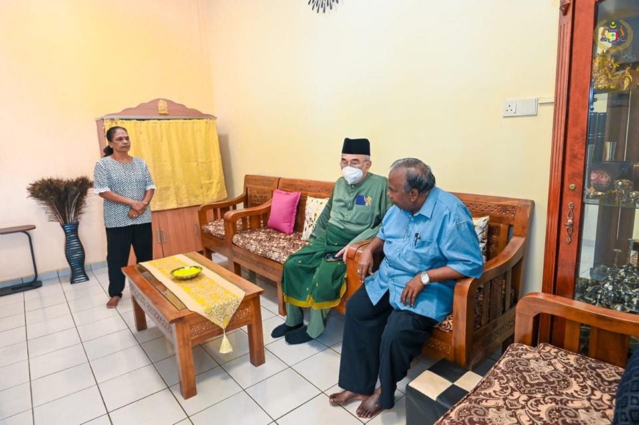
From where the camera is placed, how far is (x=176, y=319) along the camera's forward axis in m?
1.78

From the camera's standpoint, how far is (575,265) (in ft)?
5.45

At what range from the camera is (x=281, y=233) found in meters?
3.24

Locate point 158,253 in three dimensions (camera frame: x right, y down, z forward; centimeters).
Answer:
(-170, 44, 396)

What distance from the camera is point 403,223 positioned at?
181cm

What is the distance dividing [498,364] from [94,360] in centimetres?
224

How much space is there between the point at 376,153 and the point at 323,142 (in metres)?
0.61

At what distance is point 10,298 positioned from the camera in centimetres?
332

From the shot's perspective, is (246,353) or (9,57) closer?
(246,353)

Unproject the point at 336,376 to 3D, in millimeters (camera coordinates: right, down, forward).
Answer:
(92, 888, 2023)

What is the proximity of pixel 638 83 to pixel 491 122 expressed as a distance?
70 centimetres

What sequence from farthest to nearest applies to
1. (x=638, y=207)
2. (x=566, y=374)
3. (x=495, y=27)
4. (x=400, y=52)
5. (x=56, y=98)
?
(x=56, y=98)
(x=400, y=52)
(x=495, y=27)
(x=638, y=207)
(x=566, y=374)

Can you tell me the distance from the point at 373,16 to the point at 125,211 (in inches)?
93.4

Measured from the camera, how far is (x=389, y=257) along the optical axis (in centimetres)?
184

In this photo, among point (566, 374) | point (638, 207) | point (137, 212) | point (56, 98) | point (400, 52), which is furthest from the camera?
point (56, 98)

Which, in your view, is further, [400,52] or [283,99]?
[283,99]

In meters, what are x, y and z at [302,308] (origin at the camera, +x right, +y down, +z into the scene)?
(-0.12, 0.67, 2.61)

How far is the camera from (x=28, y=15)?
343 cm

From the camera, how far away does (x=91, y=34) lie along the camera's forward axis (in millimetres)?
3744

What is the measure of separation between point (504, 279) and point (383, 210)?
80 centimetres

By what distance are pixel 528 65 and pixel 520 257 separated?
1.00m

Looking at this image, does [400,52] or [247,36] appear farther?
[247,36]

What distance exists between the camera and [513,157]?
206cm
